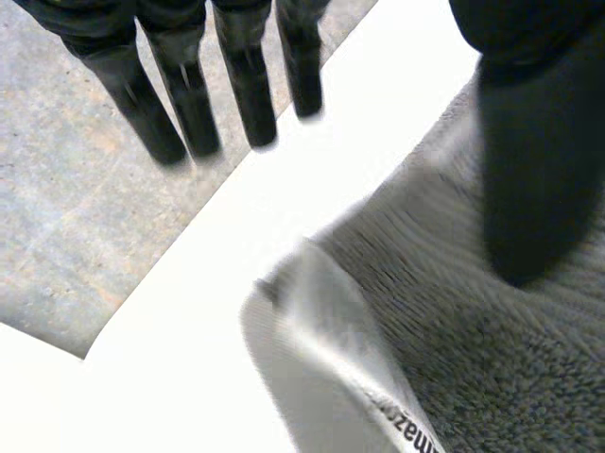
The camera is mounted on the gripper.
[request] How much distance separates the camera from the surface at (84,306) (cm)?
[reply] I'd estimate 50.0cm.
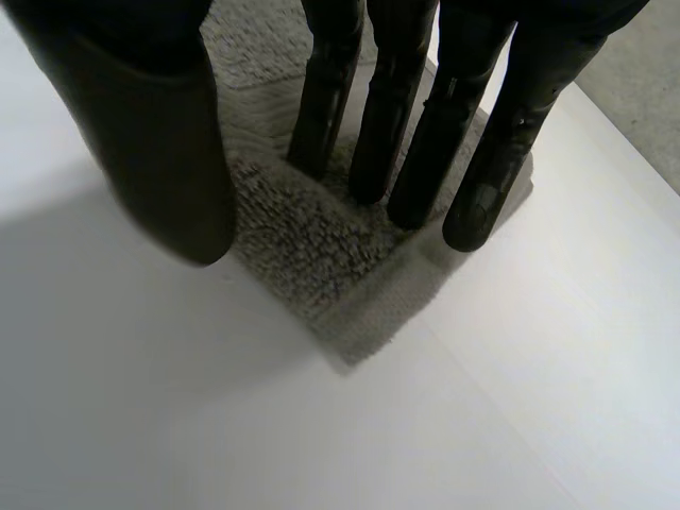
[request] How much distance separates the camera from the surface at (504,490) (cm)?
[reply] I'd estimate 13.8cm.
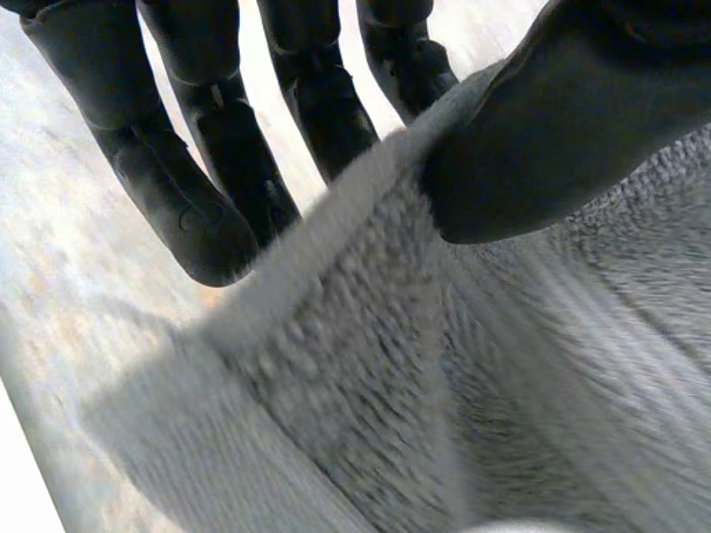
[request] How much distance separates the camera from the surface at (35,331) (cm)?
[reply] I'd estimate 52.7cm.
